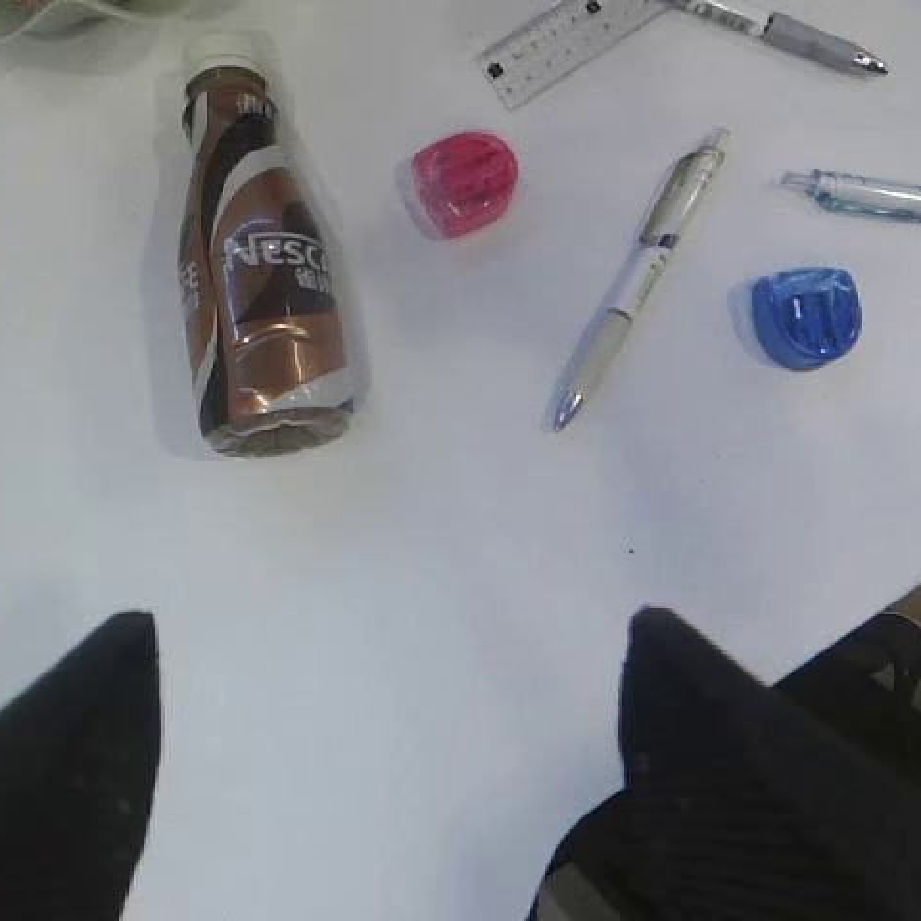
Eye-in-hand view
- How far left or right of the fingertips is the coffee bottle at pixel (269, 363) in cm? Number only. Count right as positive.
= -4.1
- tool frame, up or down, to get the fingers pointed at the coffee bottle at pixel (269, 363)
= down
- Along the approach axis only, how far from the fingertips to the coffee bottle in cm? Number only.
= 21.4
